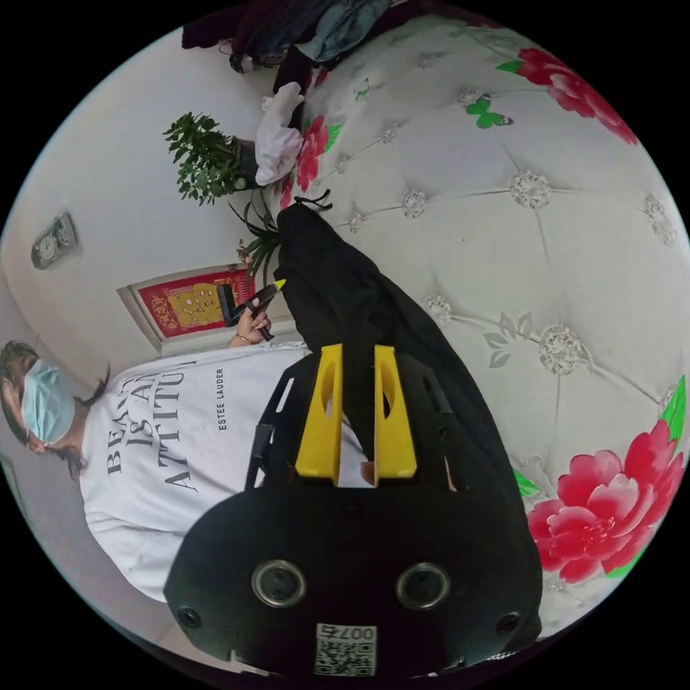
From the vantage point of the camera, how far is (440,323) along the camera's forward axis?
0.579 feet

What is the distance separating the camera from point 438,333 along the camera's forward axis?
0.571 feet

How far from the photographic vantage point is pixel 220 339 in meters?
1.657

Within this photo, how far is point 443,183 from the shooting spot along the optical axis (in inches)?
5.19

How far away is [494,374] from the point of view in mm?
137

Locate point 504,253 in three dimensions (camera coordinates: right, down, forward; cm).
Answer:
(11.6, -7.2, 11.0)

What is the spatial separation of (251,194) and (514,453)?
4.093 ft

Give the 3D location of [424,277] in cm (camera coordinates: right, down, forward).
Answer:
(7.7, -7.2, 18.2)

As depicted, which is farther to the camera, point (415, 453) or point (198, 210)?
point (198, 210)

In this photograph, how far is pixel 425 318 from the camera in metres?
0.182

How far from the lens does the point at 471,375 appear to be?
0.515 feet

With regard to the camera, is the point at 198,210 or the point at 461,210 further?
the point at 198,210

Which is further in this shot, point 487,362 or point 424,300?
point 424,300

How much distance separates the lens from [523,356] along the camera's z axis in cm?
11.4

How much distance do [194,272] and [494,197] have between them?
1.716 m

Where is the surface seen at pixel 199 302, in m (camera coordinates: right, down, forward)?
(-1.217, -0.399, 1.384)

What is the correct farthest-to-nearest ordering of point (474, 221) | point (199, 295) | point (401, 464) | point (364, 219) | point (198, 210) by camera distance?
point (199, 295) → point (198, 210) → point (364, 219) → point (474, 221) → point (401, 464)

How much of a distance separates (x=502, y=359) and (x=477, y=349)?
23 millimetres

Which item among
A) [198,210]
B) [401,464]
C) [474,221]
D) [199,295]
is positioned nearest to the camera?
[401,464]

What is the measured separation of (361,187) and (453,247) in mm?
170

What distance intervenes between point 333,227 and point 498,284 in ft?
0.949

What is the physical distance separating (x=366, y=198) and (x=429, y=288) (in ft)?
0.512

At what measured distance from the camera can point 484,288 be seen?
13.3cm
